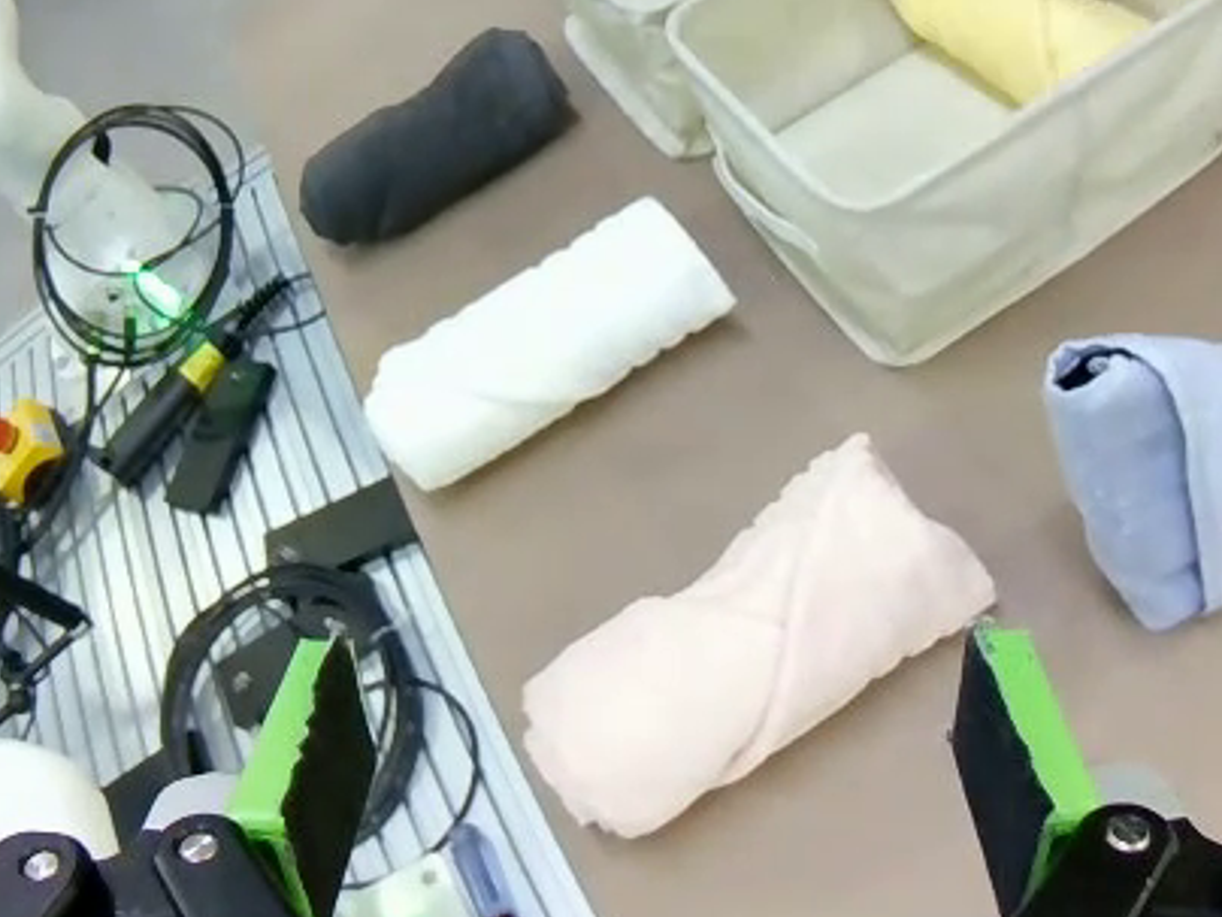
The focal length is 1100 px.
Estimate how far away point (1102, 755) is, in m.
0.466
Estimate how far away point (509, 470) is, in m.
0.657
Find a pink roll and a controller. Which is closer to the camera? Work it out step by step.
Pink roll: pixel (748, 646), depth ≈ 46.9 cm
Controller: pixel (189, 404), depth ≈ 95.7 cm
Depths: 46.9 < 95.7
Closer to the camera: pink roll
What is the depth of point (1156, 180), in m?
0.606
